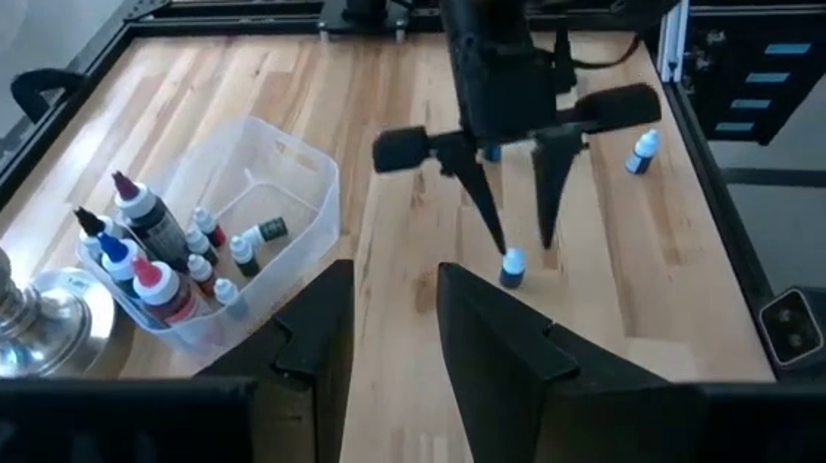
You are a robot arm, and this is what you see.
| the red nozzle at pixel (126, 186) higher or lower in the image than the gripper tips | Higher |
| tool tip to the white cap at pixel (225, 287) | 0.305 m |
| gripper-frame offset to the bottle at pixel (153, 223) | 0.181 m to the left; 0.092 m down; 0.262 m forward |
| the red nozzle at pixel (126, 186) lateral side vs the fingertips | Left |
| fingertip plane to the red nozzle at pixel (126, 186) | 0.258 m |
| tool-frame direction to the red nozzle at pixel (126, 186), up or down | Down |
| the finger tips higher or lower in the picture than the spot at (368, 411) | Higher |
